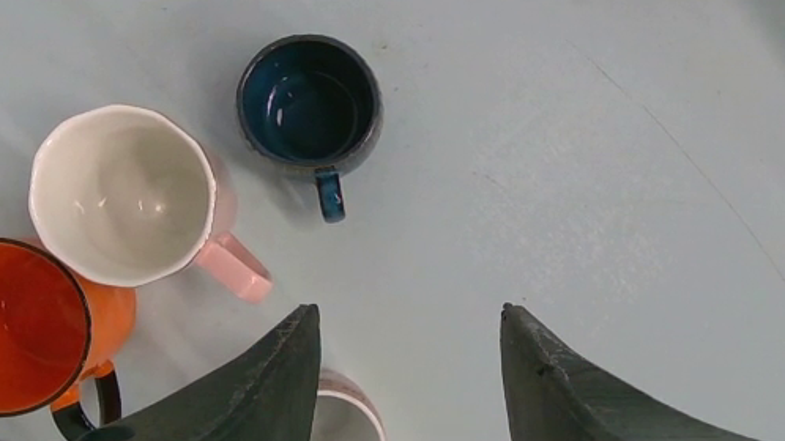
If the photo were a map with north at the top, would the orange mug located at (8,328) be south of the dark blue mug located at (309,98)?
yes
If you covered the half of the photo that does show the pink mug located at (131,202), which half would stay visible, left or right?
right
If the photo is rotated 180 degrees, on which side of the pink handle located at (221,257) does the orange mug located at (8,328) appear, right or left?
right
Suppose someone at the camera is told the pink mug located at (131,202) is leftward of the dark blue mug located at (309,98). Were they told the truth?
yes
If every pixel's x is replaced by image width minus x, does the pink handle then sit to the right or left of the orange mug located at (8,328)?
left
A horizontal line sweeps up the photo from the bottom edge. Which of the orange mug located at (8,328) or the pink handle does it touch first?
the orange mug
